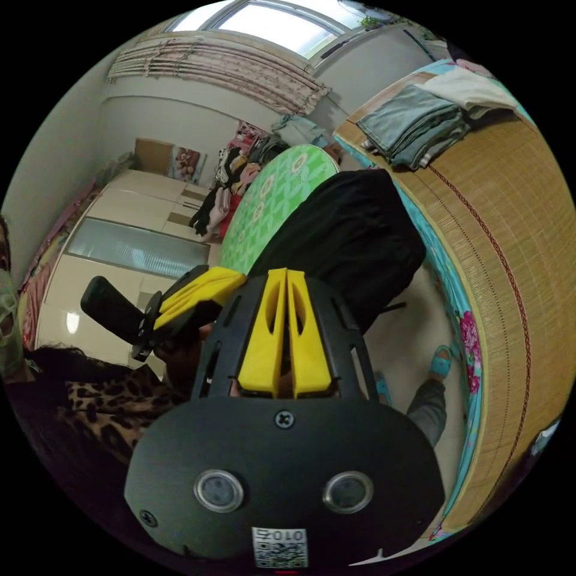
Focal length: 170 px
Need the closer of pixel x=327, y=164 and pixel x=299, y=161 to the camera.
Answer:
pixel x=327, y=164
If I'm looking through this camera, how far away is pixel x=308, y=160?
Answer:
about 13.7 inches
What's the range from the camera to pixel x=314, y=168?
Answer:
about 12.7 inches
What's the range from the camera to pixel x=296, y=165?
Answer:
about 15.6 inches
